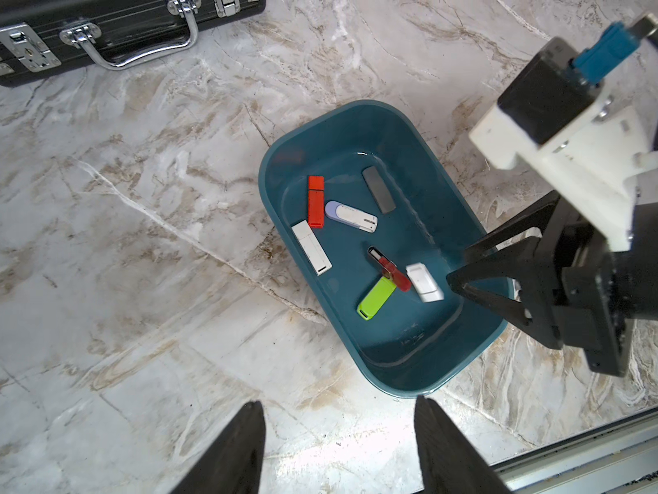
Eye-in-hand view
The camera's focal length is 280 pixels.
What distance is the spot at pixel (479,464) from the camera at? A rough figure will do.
Approx. 61 mm.
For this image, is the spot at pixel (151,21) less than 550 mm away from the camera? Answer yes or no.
Yes.
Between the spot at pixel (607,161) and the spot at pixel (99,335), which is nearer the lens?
The spot at pixel (607,161).
